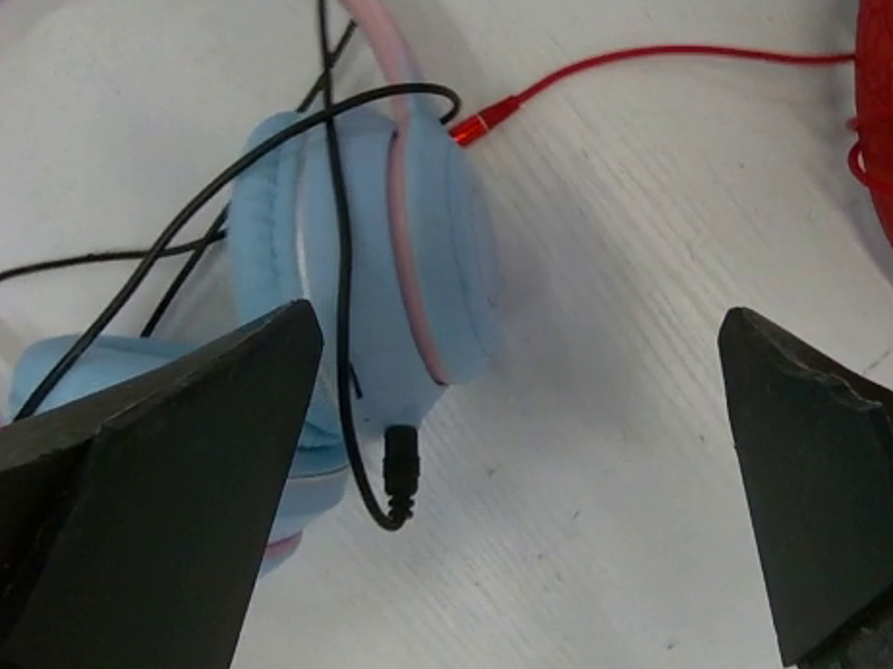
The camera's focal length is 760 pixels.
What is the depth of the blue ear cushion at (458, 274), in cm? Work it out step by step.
Physical size ≈ 6.5 cm
Edges: (432, 119), (475, 375)
Size in the image = √((475 − 432)² + (375 − 119)²) = 260 px
Distance from the camera = focal length × physical size ÷ size in the image = 760 × 6.5 ÷ 260 = 19.0 cm
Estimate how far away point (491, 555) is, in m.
0.245
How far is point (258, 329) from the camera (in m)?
0.125
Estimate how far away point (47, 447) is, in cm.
7.7
